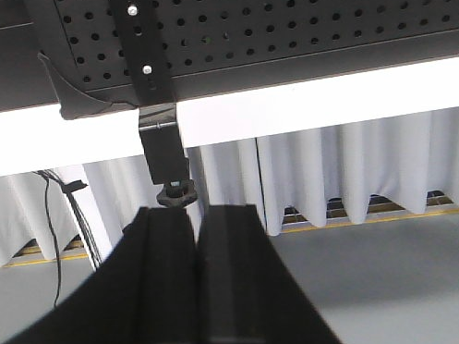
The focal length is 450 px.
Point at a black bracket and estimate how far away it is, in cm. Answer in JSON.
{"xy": [131, 5], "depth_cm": 32.1}
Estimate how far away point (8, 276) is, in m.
1.409
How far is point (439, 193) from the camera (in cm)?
137.2
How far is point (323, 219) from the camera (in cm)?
133.8
